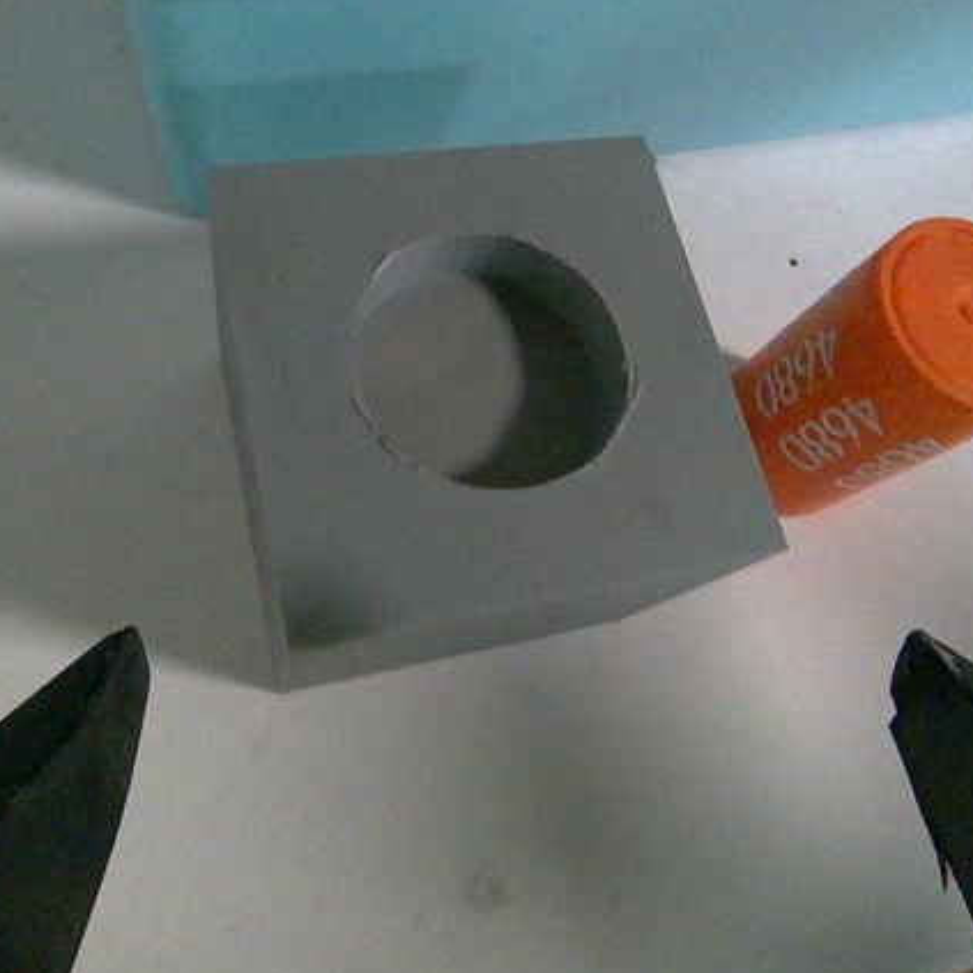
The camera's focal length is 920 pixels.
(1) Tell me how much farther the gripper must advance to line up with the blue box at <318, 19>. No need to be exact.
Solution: 13 cm from the fingertips.
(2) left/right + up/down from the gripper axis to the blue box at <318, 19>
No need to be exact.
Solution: Go 3 cm left and 5 cm up.
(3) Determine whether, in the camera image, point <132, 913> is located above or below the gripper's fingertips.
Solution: In the camera image, point <132, 913> is below the gripper's fingertips.
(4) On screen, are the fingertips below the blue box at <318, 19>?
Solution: Yes.
